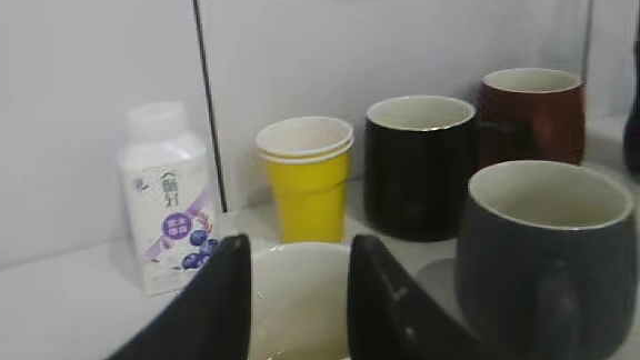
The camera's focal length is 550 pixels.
[request] Would a 6 cm advance of the TCP along its approach vector fall short of the handle located at (555, 331)?
[A] Yes
[B] No
[reply] [A]
[request] Would a 53 cm advance of the TCP along its approach vector fall short of the red mug?
[A] Yes
[B] No
[reply] [B]
[request] Would a 40 cm advance of the TCP along its approach vector fall short of the bottle located at (165, 161)?
[A] No
[B] Yes
[reply] [A]
